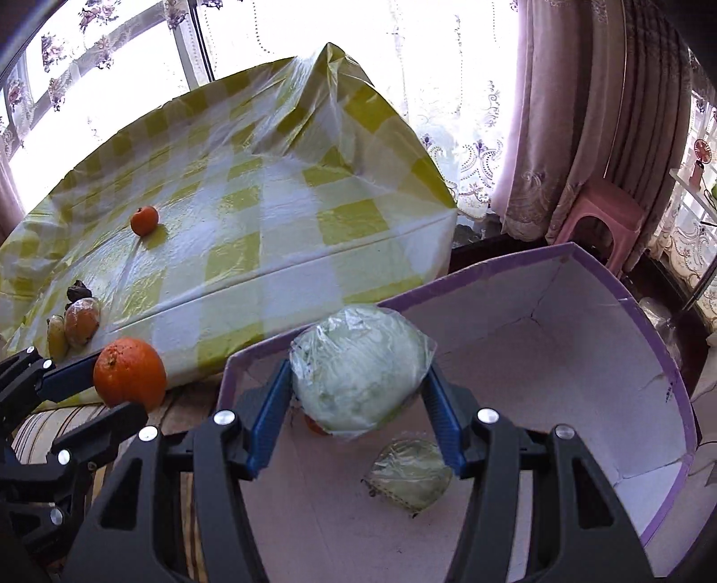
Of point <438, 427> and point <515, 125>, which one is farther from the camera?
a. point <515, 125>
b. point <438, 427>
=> a
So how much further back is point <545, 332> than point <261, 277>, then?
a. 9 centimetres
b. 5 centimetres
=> b
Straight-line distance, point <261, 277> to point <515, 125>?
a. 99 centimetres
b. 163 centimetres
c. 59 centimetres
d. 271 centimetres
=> a
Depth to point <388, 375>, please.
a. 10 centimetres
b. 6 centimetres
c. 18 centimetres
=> a
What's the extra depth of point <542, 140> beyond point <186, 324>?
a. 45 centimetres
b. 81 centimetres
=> a
